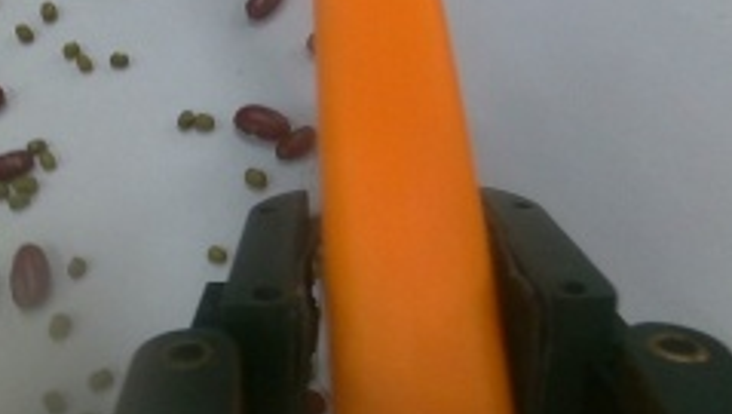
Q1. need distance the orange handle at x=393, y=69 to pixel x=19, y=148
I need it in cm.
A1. Approximately 13.3 cm.

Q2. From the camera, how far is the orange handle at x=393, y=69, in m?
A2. Approximately 0.078 m.

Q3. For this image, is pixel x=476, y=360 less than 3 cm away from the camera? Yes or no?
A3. No.

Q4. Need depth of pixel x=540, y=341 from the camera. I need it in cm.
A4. Approximately 7.4 cm.

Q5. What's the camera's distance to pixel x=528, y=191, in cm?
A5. Approximately 17.3 cm.

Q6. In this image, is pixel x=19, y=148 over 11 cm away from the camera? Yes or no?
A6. Yes.

